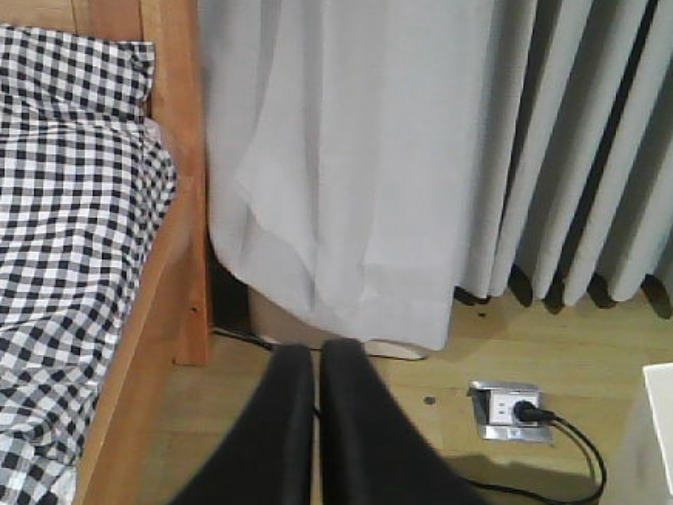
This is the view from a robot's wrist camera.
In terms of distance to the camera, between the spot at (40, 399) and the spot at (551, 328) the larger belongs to the spot at (551, 328).
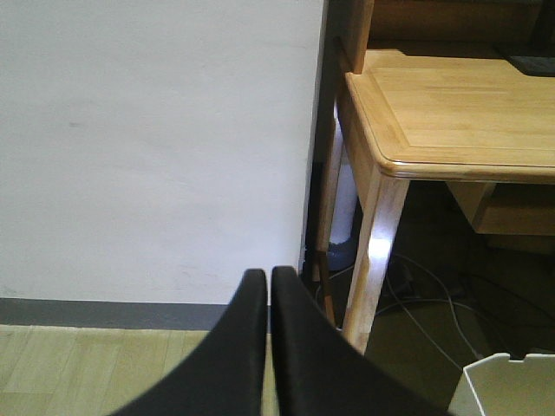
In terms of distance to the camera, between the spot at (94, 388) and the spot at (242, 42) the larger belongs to the spot at (94, 388).
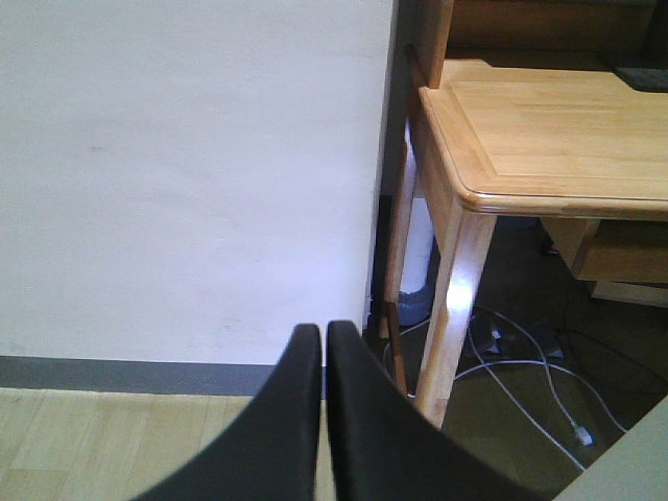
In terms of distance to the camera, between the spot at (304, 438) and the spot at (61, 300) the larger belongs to the spot at (61, 300).
